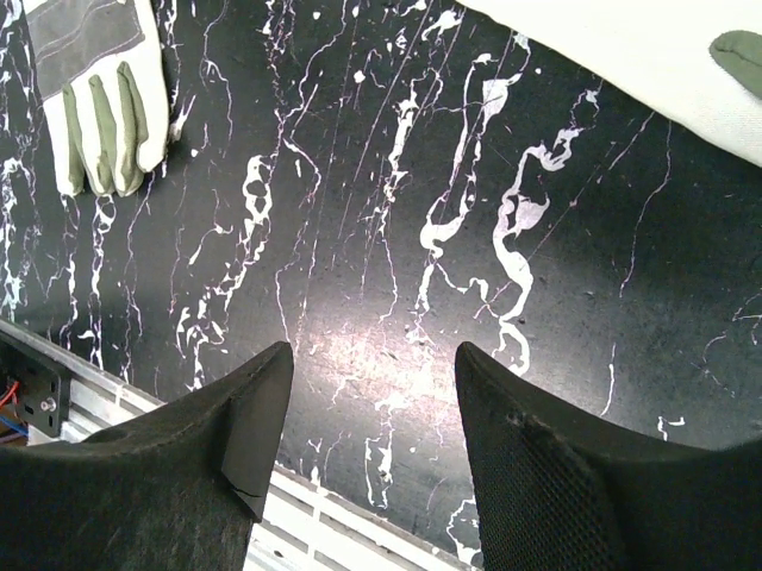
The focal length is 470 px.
Could you tell me how far to the left or right the glove at (97, 48) is from the fingers? Tell me briefly. Answer: Roughly 21.1 centimetres to the left for the glove at (97, 48).
Estimate how much forward motion is left before the fingertips draw level with the glove at (97, 48). Tell me briefly. Answer: Approx. 27.8 centimetres.
